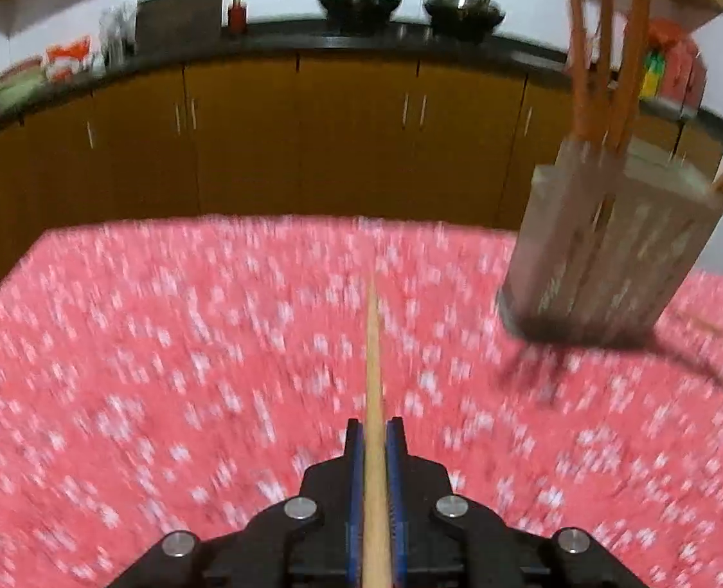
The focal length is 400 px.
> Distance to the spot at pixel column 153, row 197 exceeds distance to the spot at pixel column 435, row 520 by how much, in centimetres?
124.1 cm.
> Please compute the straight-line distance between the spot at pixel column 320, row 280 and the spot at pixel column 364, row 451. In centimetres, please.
20.6 cm.
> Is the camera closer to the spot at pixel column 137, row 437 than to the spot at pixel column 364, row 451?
No.
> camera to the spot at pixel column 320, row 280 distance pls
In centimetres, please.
30.2 cm.
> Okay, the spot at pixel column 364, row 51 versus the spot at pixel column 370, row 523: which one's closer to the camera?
The spot at pixel column 370, row 523.
